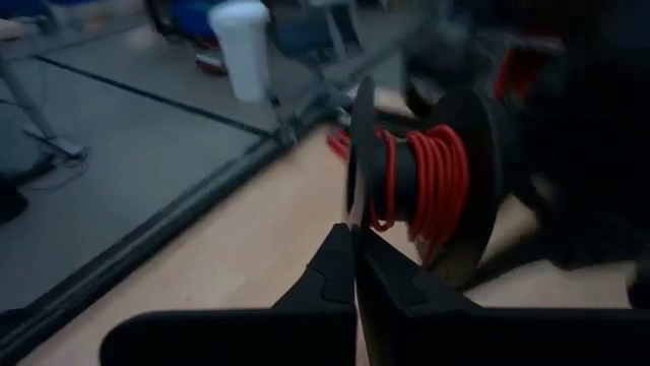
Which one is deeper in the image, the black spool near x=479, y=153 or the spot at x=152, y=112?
spot at x=152, y=112

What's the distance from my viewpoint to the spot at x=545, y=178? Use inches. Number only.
5

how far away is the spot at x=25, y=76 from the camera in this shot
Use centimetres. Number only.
335

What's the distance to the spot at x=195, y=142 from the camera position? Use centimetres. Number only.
219

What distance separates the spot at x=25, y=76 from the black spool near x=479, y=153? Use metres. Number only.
4.65

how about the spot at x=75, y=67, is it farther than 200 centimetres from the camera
yes

